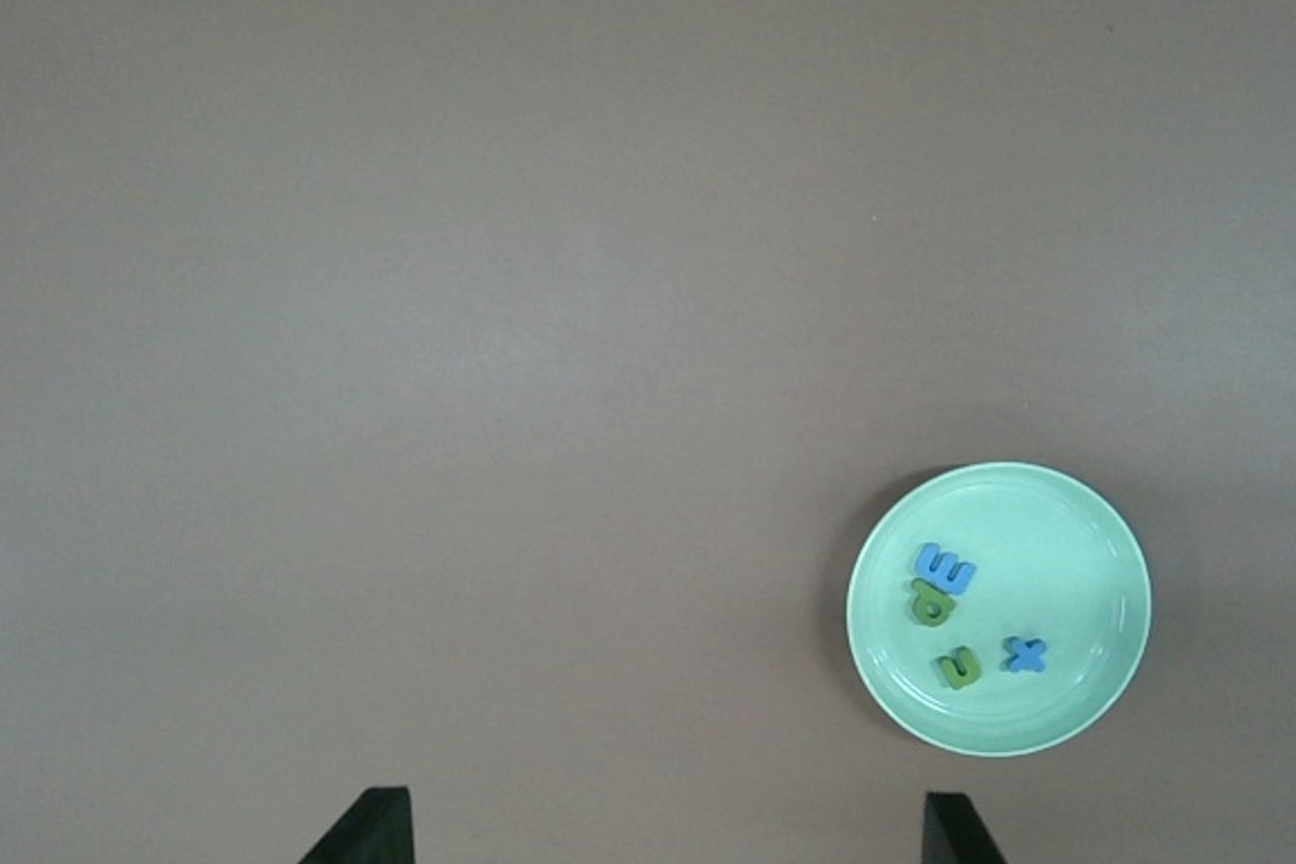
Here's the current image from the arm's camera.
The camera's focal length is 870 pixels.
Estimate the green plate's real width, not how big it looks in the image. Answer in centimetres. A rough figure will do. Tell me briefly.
From the image, the width of the green plate is estimated at 20 centimeters.

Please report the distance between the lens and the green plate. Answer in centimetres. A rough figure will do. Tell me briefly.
In camera coordinates, the green plate has a depth of 59 centimeters.

